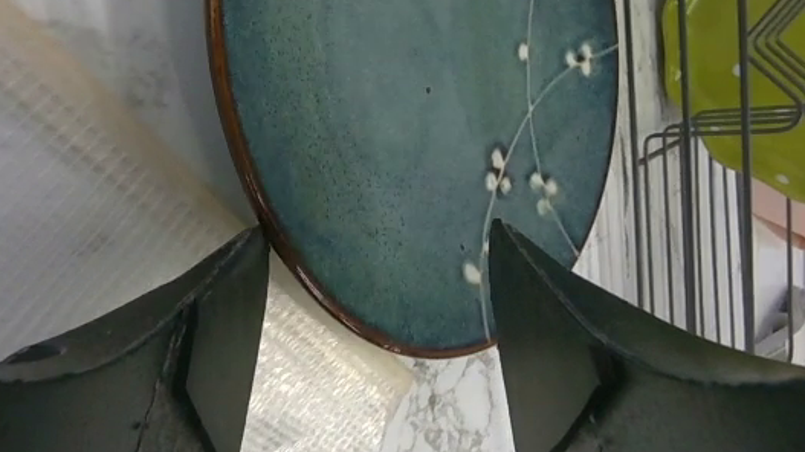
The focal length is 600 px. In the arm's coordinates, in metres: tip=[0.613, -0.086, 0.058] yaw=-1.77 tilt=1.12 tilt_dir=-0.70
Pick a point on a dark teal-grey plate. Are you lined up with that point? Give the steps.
Dark teal-grey plate: pixel (405, 54)
Going straight down, the gripper lands at: (307, 231)
Gap right in the image ≈ 0.045 m
Gap up in the image ≈ 0.057 m
Image right, in the arm's axes = (cos(yaw), sin(yaw)) = (cos(-1.77), sin(-1.77)) = (-0.198, -0.980)
Image up, in the arm's axes = (-sin(yaw), cos(yaw)) = (0.980, -0.198)
Move = gap right * image right + gap up * image up = 0.045 * (-0.198, -0.980) + 0.057 * (0.980, -0.198) = (0.047, -0.055) m
Target = tip + move = (0.613, -0.086) + (0.047, -0.055) = (0.660, -0.141) m
Length of the move = sqrt(0.047^2 + (-0.055)^2) = 0.072 m
Lined up (within 0.02 m)? 0.072 >= 0.02, so no
